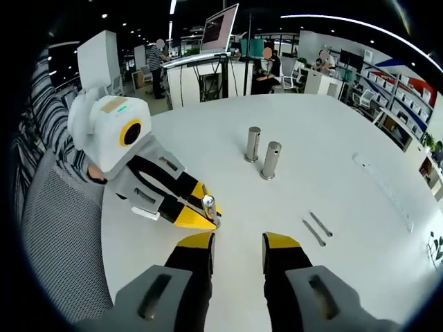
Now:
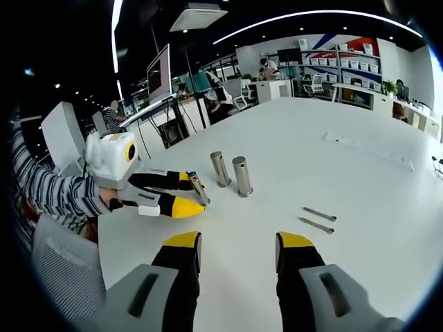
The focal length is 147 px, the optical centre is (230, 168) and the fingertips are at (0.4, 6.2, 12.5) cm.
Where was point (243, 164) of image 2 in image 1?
[277, 151]
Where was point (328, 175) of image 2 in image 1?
[342, 193]
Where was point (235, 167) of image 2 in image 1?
[269, 150]
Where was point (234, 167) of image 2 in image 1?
[268, 150]
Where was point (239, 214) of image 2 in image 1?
[254, 194]
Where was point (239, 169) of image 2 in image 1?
[272, 153]
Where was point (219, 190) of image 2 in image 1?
[243, 163]
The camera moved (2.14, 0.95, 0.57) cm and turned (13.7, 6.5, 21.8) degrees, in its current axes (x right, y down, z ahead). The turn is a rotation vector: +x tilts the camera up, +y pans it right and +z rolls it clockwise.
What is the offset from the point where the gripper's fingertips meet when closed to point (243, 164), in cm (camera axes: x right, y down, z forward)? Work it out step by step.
In image 1: (277, 151)
Lens distortion: too large to triangulate
Estimated depth ≈ 20.3 cm
Right of the camera = (x − centre x) × depth / focal length = (243 − 230) × 20.3 / 147 = 1.8 cm
Down from the camera = (y − centre y) × depth / focal length = (164 − 168) × 20.3 / 147 = -0.6 cm
From the fingertips = (right, down, depth) − fingertips = (1.8, -0.6, 20.3) − (0.4, 6.2, 12.5) = (1.4, -6.8, 7.8) cm
Would closing now pinch that exact spot? no
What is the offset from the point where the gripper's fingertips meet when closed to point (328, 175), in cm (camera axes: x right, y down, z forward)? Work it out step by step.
In image 1: (342, 193)
Lens distortion: too large to triangulate
Estimated depth ≈ 22.5 cm
Right of the camera ≈ 18.0 cm
Down from the camera ≈ 1.2 cm
From the fingertips = (right, down, depth) − fingertips = (18.0, 1.2, 22.5) − (0.4, 6.2, 12.5) = (17.6, -5.0, 10.0) cm
Would closing now pinch that exact spot? no
